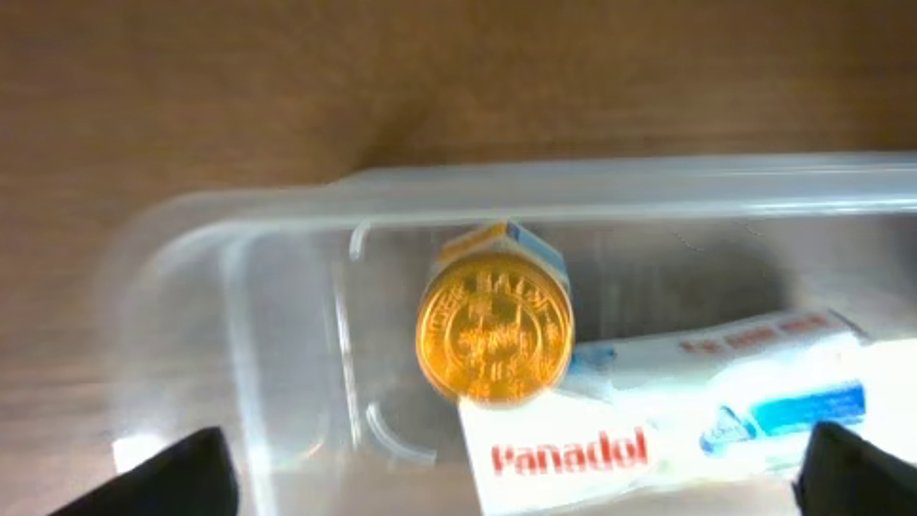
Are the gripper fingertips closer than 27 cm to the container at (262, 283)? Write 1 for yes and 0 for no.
1

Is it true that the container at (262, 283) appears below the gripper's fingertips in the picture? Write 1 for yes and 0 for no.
0

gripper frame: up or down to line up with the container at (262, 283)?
down

